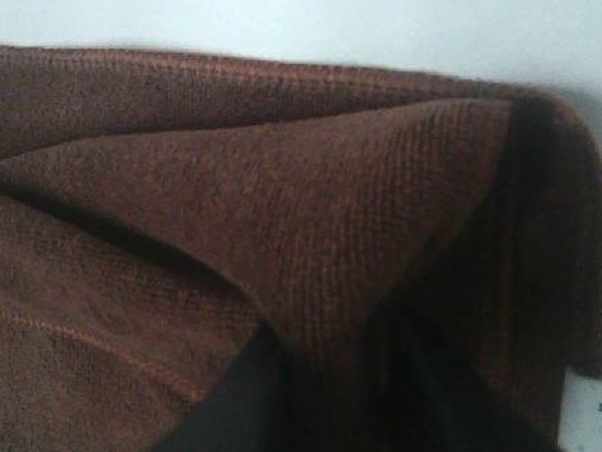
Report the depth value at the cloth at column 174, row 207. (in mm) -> 134 millimetres
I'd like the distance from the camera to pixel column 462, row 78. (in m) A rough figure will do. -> 0.14 metres
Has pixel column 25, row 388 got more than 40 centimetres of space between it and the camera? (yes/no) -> no
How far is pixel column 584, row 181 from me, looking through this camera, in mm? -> 120 millimetres
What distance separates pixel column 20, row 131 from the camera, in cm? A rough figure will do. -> 18 centimetres
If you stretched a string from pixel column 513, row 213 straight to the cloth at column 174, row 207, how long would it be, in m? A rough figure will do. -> 0.06 metres
